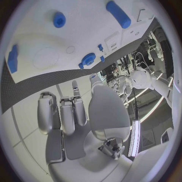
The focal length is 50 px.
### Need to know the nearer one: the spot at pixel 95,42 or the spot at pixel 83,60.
The spot at pixel 95,42.

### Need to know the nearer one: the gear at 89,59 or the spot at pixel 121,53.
The gear at 89,59.

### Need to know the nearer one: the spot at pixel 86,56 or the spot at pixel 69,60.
The spot at pixel 69,60.

